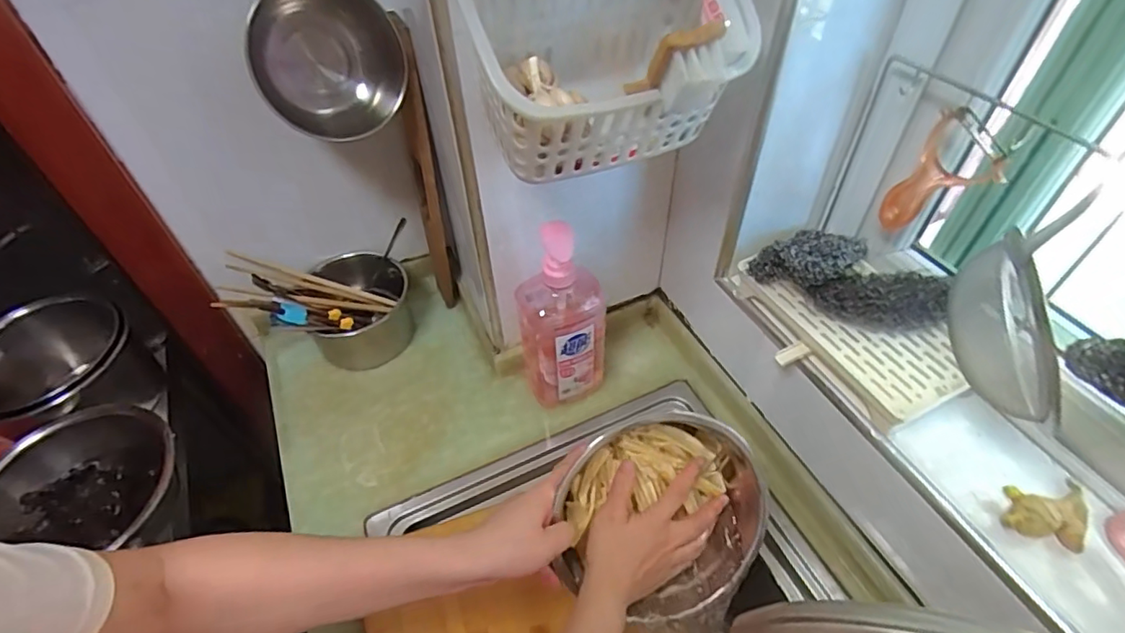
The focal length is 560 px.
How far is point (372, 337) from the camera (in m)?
0.74
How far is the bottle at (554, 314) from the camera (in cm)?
64.2
